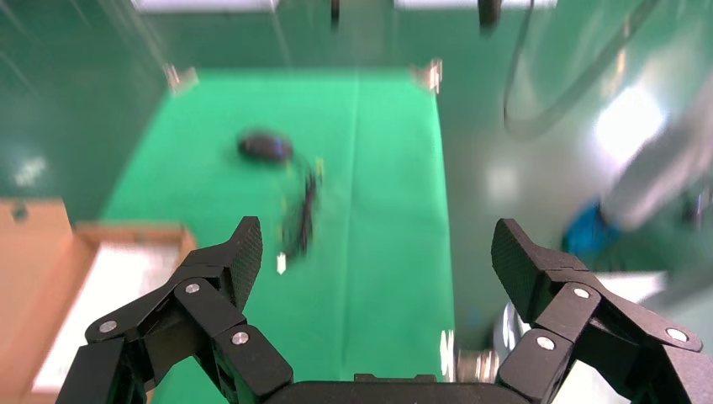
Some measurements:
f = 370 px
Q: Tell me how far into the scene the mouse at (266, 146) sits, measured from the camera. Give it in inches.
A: 25.6 inches.
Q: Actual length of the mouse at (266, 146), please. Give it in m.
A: 0.099 meters.
